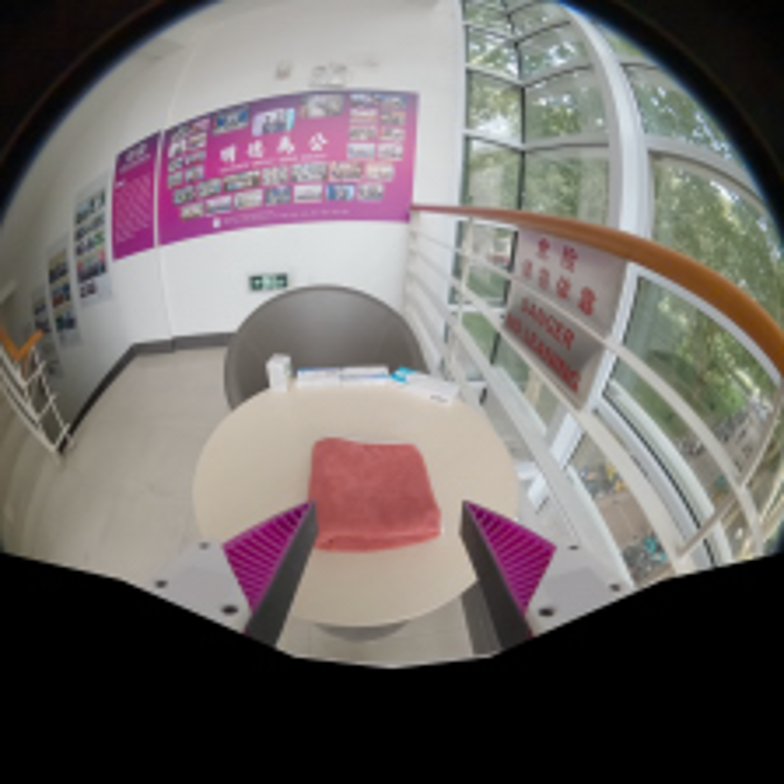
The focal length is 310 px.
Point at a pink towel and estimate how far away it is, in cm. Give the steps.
Location: (376, 488)
Edge pixels: (309, 495), (432, 495)
Size in the image = 432 − 309 = 123 px
Actual size ≈ 18.0 cm
Distance from the camera = focal length × actual size / size in the image = 310 × 18.0 / 123 = 45.4 cm
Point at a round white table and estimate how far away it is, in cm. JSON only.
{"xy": [264, 474], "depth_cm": 48.5}
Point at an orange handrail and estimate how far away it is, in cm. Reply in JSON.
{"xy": [617, 243], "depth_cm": 33.9}
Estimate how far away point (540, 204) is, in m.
1.906
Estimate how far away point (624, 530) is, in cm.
106.8
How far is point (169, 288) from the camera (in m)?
2.107
